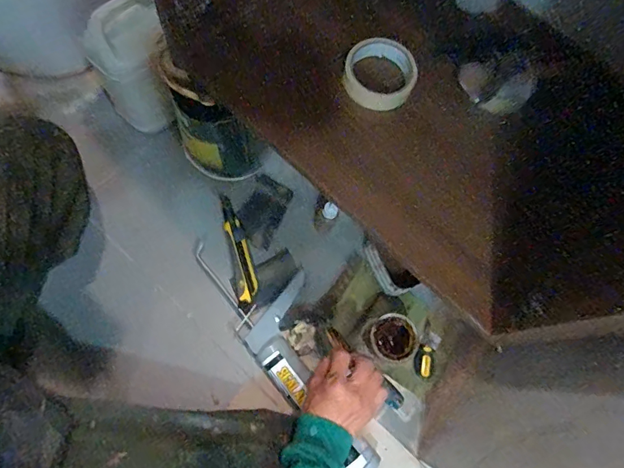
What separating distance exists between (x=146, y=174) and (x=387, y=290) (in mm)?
464

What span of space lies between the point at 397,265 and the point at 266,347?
0.248m

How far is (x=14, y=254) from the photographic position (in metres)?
0.524

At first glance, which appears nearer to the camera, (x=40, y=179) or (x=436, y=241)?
(x=40, y=179)

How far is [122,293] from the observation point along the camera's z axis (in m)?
0.705

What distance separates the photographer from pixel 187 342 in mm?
701

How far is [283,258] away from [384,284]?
0.580 feet

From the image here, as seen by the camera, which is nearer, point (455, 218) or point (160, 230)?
point (455, 218)

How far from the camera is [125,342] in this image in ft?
2.270

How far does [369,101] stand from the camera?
57.7 cm

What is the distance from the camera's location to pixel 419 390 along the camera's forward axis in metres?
0.726

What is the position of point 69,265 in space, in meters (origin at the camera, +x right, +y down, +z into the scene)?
(-0.387, 0.051, 0.701)

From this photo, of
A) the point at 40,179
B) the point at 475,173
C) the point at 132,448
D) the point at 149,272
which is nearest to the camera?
the point at 132,448

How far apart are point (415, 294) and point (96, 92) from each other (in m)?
0.667

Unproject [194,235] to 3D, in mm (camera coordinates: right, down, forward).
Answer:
(-199, 3, 743)

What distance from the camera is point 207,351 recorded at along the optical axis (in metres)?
0.697

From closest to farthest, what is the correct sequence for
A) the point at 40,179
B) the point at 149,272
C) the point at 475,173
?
the point at 40,179 < the point at 475,173 < the point at 149,272

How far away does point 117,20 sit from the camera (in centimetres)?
60.1

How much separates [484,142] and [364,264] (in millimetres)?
271

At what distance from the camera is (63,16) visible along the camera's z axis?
27.91 inches

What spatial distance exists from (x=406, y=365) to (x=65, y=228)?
0.551m

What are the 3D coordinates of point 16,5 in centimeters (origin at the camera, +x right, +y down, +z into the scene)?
(-43.4, -33.6, 64.5)

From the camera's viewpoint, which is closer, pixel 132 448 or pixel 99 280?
pixel 132 448
